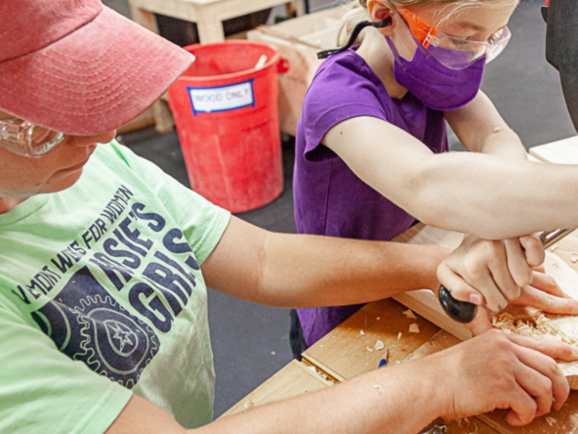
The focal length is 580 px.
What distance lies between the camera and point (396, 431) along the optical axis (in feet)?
2.74

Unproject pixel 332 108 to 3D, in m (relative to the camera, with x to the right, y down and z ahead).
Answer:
(0.08, -0.20, 1.03)

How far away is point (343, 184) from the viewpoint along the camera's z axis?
1.22 meters

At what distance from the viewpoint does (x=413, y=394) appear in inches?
33.4

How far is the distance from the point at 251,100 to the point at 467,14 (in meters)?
1.73

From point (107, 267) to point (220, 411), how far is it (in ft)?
4.22

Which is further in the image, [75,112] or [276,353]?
[276,353]

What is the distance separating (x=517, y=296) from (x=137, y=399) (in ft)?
1.90

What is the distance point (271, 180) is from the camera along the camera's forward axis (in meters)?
3.07

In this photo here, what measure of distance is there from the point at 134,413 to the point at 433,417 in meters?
0.42

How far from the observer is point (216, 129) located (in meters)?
2.71

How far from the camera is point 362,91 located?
1.07m

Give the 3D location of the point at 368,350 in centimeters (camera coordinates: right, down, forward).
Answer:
(14, 24, 104)

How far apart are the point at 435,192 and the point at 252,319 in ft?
5.81

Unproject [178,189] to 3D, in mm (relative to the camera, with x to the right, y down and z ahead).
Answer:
(-219, -58, 1191)

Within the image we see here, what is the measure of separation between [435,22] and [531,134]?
111 inches

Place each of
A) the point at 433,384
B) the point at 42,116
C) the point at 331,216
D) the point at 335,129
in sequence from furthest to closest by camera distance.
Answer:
the point at 331,216 > the point at 335,129 > the point at 433,384 > the point at 42,116

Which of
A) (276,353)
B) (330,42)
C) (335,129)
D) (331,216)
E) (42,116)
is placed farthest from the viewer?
(330,42)

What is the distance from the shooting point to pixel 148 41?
30.5 inches

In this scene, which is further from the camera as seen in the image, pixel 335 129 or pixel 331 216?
pixel 331 216

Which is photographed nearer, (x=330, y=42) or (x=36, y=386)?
(x=36, y=386)

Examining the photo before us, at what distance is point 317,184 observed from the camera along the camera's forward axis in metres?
1.23

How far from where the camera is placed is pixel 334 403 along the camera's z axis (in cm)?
83
